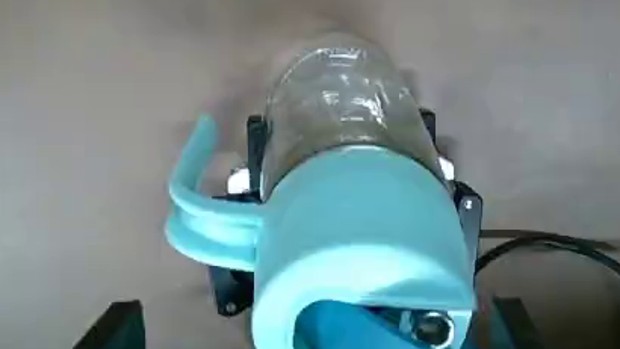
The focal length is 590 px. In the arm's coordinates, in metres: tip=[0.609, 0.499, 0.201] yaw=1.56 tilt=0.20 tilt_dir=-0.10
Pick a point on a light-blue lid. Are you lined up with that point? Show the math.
Light-blue lid: at (359, 263)
Where the gripper would land: (320, 304)
Error right in the image ≈ 0.011 m
Error up in the image ≈ 0.024 m
Image right, in the arm's axes = (cos(yaw), sin(yaw)) = (cos(1.56), sin(1.56)) = (0.011, 1.000)
Image up, in the arm's axes = (-sin(yaw), cos(yaw)) = (-1.000, 0.011)
Move = error right × image right + error up × image up = 0.011 × (0.011, 1.000) + 0.024 × (-1.000, 0.011) = (-0.024, 0.011) m
New position = tip + move = (0.609, 0.499) + (-0.024, 0.011) = (0.585, 0.510) m
Distance to move = √((-0.024)² + 0.011²) = 0.026 m
Lined up (within 0.02 m)? 0.026 ≥ 0.02, so no
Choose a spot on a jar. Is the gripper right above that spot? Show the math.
Jar: at (339, 95)
Where the gripper would land: (320, 304)
Error right in the image ≈ 0.002 m
Error up in the image ≈ 0.031 m
Image right, in the arm's axes = (cos(yaw), sin(yaw)) = (cos(1.56), sin(1.56)) = (0.011, 1.000)
Image up, in the arm's axes = (-sin(yaw), cos(yaw)) = (-1.000, 0.011)
Move = error right × image right + error up × image up = 0.002 × (0.011, 1.000) + 0.031 × (-1.000, 0.011) = (-0.031, 0.002) m
New position = tip + move = (0.609, 0.499) + (-0.031, 0.002) = (0.578, 0.501) m
Distance to move = √((-0.031)² + 0.002²) = 0.031 m
Lined up (within 0.02 m)? 0.031 ≥ 0.02, so no
